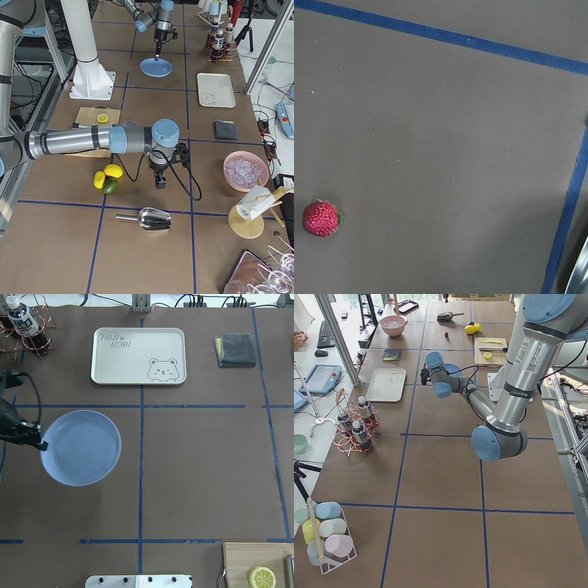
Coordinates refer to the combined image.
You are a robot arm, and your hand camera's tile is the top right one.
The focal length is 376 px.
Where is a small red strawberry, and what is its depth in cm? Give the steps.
Pixel: (321, 218)
Edges: (304, 210), (338, 227)
Apparent size = sqrt((338 - 304)^2 + (227 - 210)^2) = 38 px
Real size ≈ 3.4 cm
Distance = focal length * real size / apparent size = 376 * 3.4 / 38 = 33.6 cm
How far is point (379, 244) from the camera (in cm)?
35.0
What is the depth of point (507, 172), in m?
0.334
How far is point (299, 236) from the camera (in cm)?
35.7
